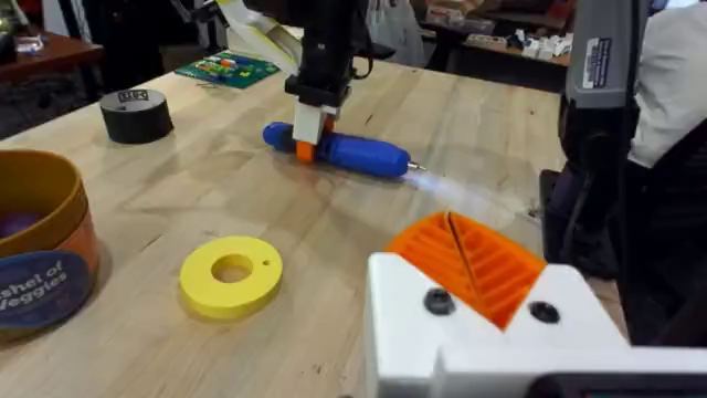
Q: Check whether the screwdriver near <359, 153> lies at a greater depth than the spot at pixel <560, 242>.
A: Yep
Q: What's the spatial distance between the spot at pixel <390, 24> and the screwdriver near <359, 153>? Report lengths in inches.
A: Estimated: 44.3 in.
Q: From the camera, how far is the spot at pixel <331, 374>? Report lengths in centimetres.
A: It's roughly 30.6 cm from the lens.
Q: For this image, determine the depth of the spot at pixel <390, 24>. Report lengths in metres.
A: About 1.475 m.
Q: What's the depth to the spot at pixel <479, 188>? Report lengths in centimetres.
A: The depth is 53.6 cm.
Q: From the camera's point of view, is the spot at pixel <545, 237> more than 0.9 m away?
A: Nope
